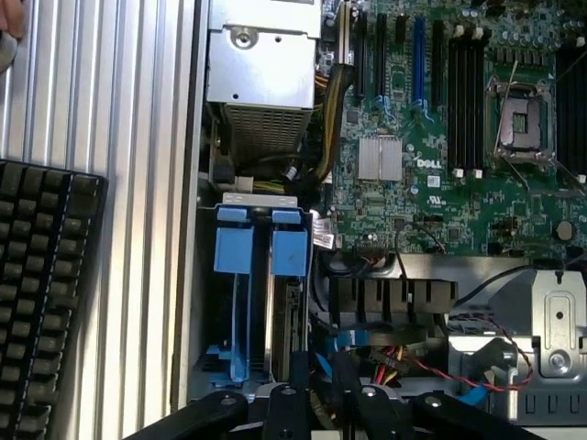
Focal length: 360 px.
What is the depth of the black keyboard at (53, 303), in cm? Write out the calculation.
Real size ≈ 21.0 cm
Edges: (53, 169), (53, 405)
Size in pixels = 405 - 169 = 236 px
Distance = focal length × real size / size in pixels = 360 × 21.0 / 236 = 32.0 cm
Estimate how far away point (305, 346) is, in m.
0.218
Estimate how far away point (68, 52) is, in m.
0.360
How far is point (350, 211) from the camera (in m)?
0.354
